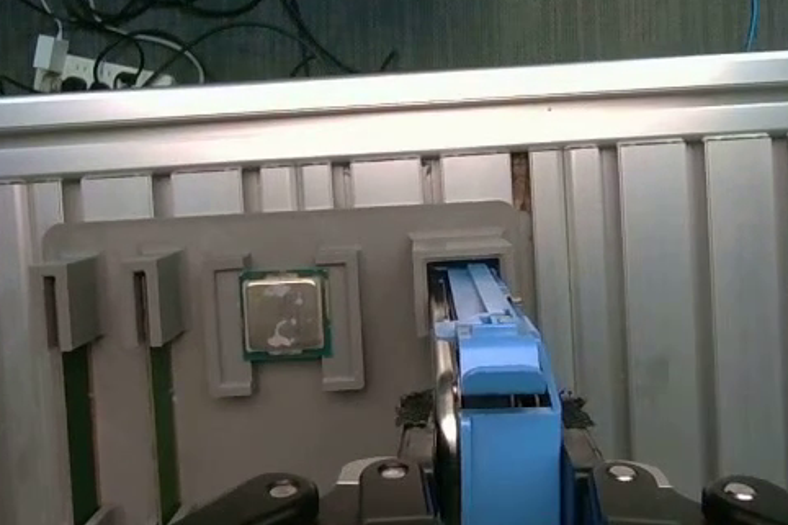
1. Suppose scene points in front of the lens get negative z values. Which object's z is the maximum of the two, the disk seen at <496, 344> or the processor chip seen at <285, 316>?
the disk
2. If someone wrongly assumed the processor chip seen at <285, 316> and the disk seen at <496, 344> were equally far from the camera, would they overestimate or underestimate how big the disk seen at <496, 344> is compared with the processor chip seen at <285, 316>?
overestimate
3. After rotating the picture a whole turn, is the processor chip seen at <285, 316> on the left or right of the disk seen at <496, 344>?
left
4. If sunlight bounced off a mirror at the disk seen at <496, 344> and landed on the processor chip seen at <285, 316>, which way in the frame would the reflected light travel, left or right?
left
